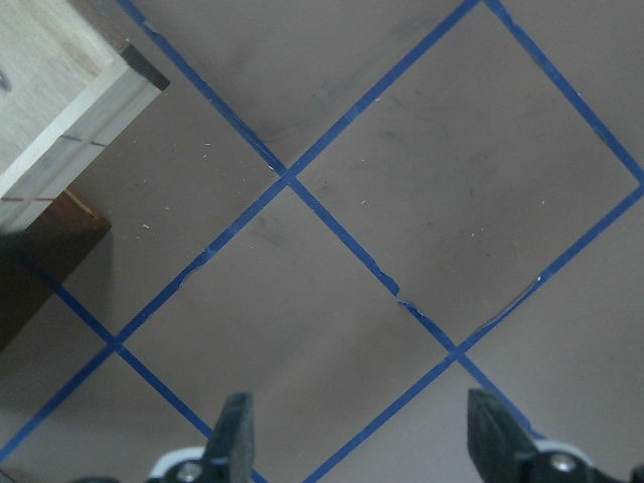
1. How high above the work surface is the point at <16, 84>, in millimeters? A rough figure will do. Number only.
122
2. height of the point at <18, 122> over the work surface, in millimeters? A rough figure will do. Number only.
123
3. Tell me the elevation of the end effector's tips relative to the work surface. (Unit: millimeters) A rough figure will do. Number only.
290
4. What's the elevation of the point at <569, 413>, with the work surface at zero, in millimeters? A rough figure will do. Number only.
0
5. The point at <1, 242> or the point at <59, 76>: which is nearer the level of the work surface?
point at <59, 76>
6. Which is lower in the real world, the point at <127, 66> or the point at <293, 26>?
point at <293, 26>
